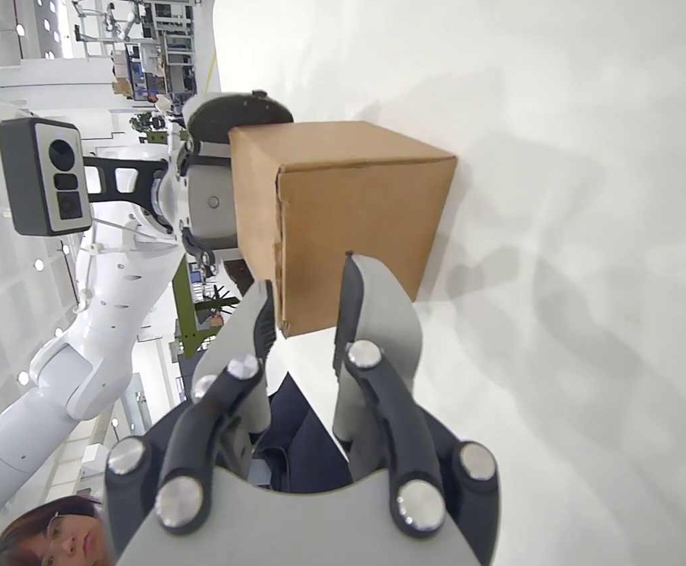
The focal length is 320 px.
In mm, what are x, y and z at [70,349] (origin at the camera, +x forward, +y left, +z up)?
(381, 361, -89)

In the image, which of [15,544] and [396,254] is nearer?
[396,254]

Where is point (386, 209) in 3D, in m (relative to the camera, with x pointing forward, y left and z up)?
(0.132, -0.017, 0.031)

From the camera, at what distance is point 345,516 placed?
0.06m

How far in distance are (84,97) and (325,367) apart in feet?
19.76

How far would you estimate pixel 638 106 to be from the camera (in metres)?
0.08

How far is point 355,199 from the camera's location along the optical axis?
0.12 metres

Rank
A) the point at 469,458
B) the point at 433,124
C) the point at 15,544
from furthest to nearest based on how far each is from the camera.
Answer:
the point at 15,544 > the point at 433,124 > the point at 469,458

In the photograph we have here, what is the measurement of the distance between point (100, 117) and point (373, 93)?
6.35 metres

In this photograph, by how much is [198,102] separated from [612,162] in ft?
0.56

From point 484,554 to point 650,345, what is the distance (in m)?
0.07

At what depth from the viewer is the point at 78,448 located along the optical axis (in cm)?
432.5

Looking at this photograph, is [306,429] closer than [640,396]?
No

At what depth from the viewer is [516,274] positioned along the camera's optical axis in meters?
0.12

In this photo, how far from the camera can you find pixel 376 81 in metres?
0.17

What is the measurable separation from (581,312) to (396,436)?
7.6cm

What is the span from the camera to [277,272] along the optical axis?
12.9 cm

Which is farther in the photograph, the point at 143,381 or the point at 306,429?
the point at 143,381

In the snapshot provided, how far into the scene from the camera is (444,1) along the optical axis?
0.401ft

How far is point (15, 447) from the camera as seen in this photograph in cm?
34.7

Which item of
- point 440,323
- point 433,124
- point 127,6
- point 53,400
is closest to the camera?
point 433,124

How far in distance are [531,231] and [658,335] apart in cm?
4.6

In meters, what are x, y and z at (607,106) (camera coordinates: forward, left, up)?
(0.085, -0.071, 0.047)
